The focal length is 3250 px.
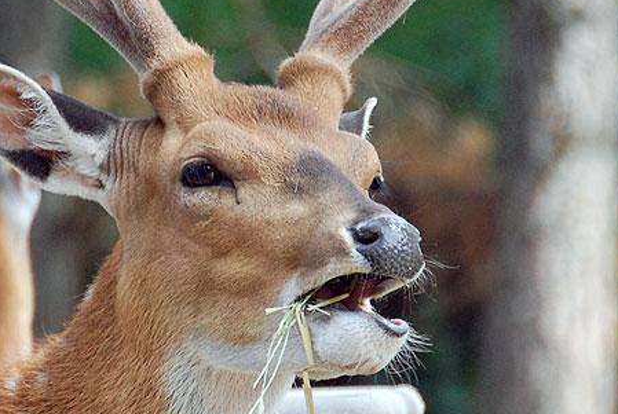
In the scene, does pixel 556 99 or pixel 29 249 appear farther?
pixel 556 99

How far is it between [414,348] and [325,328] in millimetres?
526

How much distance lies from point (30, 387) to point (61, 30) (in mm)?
15578

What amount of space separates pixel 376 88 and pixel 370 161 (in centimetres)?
1340

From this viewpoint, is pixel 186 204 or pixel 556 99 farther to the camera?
pixel 556 99

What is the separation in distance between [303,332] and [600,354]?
35.6 feet

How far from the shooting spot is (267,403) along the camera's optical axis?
634 cm

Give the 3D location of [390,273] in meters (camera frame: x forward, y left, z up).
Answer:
(5.75, -0.14, -0.12)

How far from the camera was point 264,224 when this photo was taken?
19.9 feet

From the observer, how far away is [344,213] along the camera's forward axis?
588 centimetres

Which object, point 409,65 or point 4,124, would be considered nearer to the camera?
point 4,124

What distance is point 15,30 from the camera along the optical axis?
20.5m

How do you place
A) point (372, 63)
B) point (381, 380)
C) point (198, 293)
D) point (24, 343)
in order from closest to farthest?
1. point (198, 293)
2. point (24, 343)
3. point (381, 380)
4. point (372, 63)

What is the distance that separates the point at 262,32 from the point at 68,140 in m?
14.3

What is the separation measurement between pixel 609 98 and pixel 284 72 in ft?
31.8

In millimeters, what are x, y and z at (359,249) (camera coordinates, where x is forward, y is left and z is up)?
(5762, -90, -75)

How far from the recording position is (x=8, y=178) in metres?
10.6

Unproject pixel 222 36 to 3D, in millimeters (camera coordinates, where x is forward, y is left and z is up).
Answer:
(21994, 586, 1155)

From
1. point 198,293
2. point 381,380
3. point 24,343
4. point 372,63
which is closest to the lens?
point 198,293

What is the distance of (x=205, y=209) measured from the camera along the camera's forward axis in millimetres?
6209

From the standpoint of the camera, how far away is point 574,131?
1642 centimetres

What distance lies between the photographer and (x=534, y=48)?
54.4 feet

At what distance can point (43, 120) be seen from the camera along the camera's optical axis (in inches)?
261
